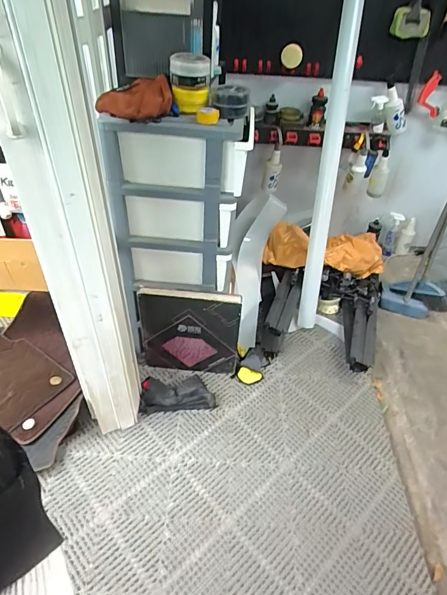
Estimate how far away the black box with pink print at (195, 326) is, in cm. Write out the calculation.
Edge pixels: (141, 331), (238, 331)
Real size ~ 36.0 cm
Apparent size = 238 - 141 = 97 px
Focal length ~ 410 px
Depth = focal length * real size / apparent size = 410 * 36.0 / 97 = 152.2 cm
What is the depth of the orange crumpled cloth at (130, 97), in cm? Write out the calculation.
Edge pixels: (95, 108), (172, 94)
Real size ~ 18.7 cm
Apparent size = sqrt((172 - 95)**2 + (108 - 94)**2) = 78 px
Depth = focal length * real size / apparent size = 410 * 18.7 / 78 = 98.3 cm
